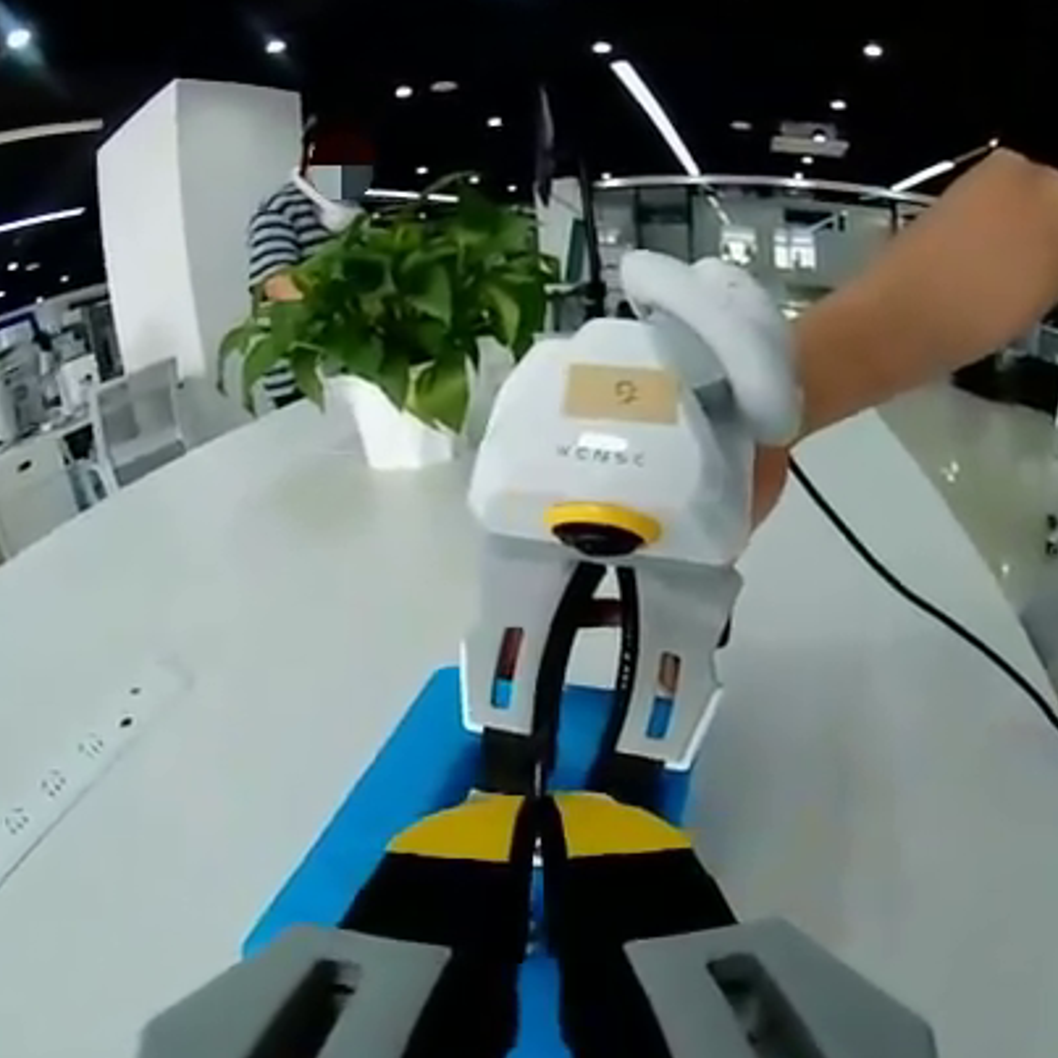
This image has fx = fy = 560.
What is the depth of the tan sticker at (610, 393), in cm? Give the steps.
Real span ≈ 2.5 cm
Opposite edges: (566, 391), (679, 397)
Apparent span = √((679 - 566)² + (397 - 391)²) = 113 px
Depth = focal length · real span / apparent span = 560 · 2.5 / 113 = 12.4 cm
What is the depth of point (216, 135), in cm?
211.0
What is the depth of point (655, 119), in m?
3.872
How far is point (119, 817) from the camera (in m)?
0.220
